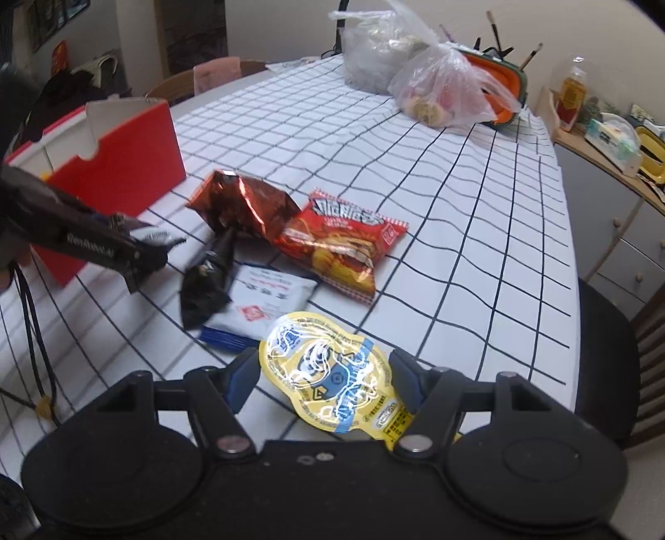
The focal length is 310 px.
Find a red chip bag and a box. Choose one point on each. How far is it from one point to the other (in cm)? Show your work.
Red chip bag: at (338, 239), depth ≈ 23.7 cm
Box: at (114, 154), depth ≈ 23.8 cm
Difference in the image plane ≈ 24.3 cm
Depth difference = 23.8 - 23.7 = 0.1 cm
Distance = sqrt(difference in the image plane^2 + depth difference^2) = sqrt(24.3^2 + 0.1^2) = 24.3 cm
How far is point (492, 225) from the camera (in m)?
0.304
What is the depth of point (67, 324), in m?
0.211
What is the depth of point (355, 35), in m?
0.535
